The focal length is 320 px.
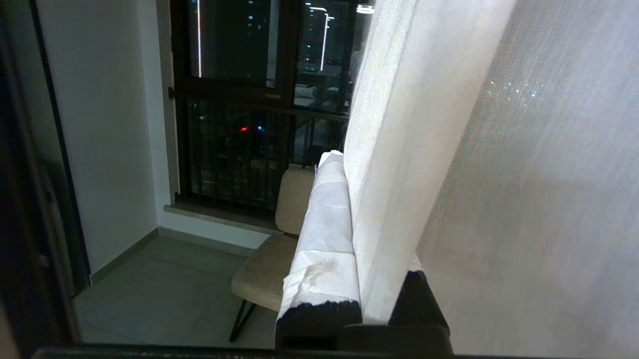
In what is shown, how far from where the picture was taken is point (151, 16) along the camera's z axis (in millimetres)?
1688

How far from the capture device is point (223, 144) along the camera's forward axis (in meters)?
2.025

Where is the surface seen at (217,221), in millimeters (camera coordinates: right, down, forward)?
(-663, 255, 2083)

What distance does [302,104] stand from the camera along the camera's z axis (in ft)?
5.992

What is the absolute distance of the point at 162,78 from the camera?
1.815 metres

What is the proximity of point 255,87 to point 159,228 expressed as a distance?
1.175 m

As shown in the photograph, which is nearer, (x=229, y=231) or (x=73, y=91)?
(x=73, y=91)

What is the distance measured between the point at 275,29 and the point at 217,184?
41.48 inches

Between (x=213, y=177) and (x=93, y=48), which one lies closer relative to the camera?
(x=93, y=48)

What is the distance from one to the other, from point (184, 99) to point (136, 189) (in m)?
0.611

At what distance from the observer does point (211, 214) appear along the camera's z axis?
6.889 feet

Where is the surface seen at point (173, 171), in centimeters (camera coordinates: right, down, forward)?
(-94.4, -6.9, 206.8)

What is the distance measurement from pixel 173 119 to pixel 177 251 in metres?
0.834

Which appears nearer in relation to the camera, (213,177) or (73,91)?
(73,91)

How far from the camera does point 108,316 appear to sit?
62.00 inches

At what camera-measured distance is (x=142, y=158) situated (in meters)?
1.910

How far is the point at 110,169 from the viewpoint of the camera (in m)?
1.700
